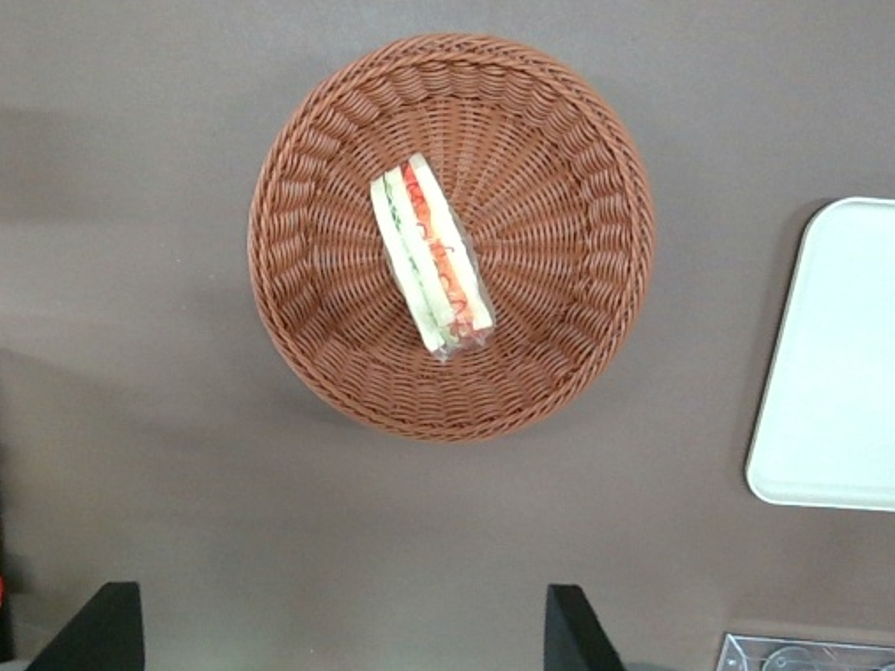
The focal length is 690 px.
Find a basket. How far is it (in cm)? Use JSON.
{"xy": [572, 311], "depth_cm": 54.5}
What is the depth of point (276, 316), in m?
0.512
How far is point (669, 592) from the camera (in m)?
0.647
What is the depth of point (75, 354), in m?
0.581
